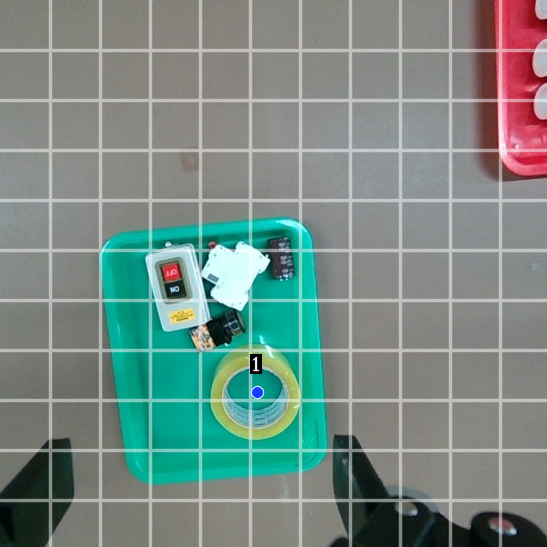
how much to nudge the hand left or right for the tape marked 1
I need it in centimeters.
4.2 to the right

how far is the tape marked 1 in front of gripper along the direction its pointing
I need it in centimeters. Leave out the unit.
42.0

